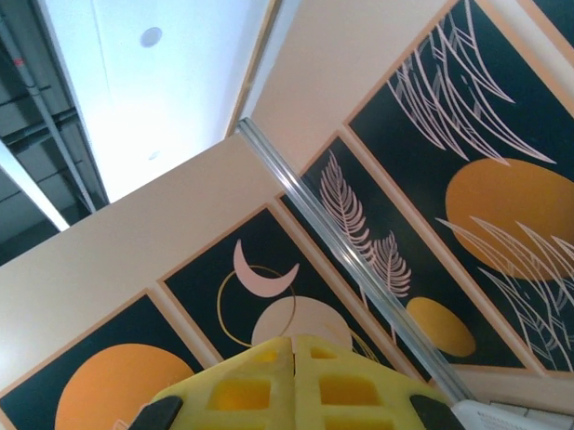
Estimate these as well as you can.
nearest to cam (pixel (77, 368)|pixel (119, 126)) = pixel (77, 368)
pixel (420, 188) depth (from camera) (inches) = 26.7
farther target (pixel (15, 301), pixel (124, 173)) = pixel (124, 173)
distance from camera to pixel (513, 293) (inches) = 25.7
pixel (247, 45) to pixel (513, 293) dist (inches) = 104.4
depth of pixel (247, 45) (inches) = 109.4
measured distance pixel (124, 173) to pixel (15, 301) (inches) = 108.1
